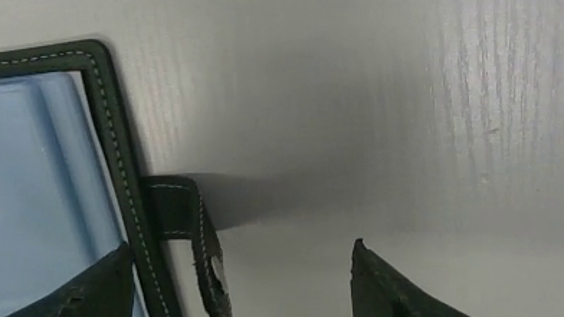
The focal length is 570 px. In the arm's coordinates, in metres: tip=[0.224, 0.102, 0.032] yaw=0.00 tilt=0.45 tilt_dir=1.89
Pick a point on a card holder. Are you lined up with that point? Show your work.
Card holder: pixel (156, 208)
Where the gripper would land: (254, 226)
Offset right in the picture ≈ -0.029 m
Offset up in the picture ≈ 0.005 m
Picture right, in the arm's axes = (cos(yaw), sin(yaw)) = (cos(0.00), sin(0.00)) = (1.000, 0.000)
Picture up, in the arm's axes = (-sin(yaw), cos(yaw)) = (0.000, 1.000)
Move = offset right × picture right + offset up × picture up = -0.029 × (1.000, 0.000) + 0.005 × (0.000, 1.000) = (-0.029, 0.005) m
Goal = tip + move = (0.224, 0.102) + (-0.029, 0.005) = (0.195, 0.107) m
Length of the move = √((-0.029)² + 0.005²) = 0.029 m
Lined up (within 0.02 m)? 0.029 ≥ 0.02, so no
